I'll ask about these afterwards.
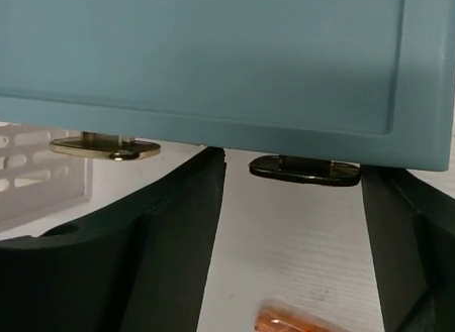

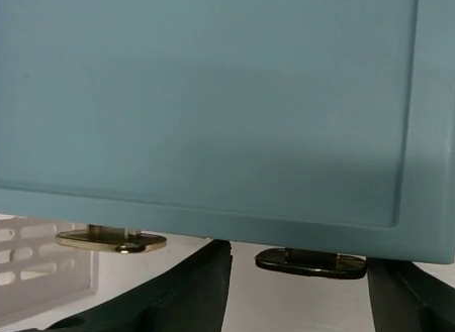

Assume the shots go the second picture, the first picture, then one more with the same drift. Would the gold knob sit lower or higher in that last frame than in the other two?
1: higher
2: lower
1
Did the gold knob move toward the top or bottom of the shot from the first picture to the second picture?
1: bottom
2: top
1
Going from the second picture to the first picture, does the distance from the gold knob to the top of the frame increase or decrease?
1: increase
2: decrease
2
